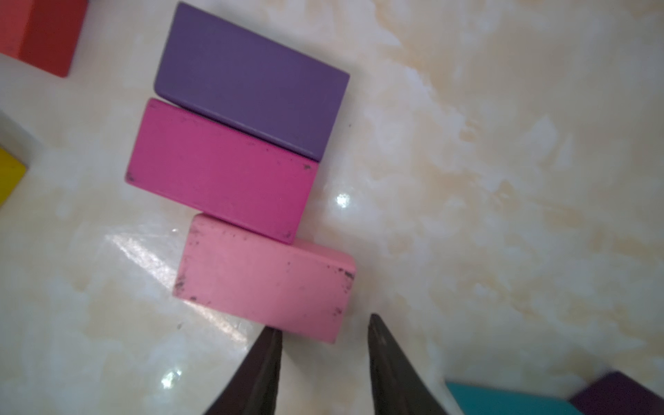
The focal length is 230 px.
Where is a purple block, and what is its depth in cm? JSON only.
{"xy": [229, 75], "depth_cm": 7.8}
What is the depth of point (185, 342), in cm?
9.7
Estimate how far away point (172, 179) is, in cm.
7.6
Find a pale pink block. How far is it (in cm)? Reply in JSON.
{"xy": [282, 286], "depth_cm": 7.8}
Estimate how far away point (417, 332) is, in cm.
10.2
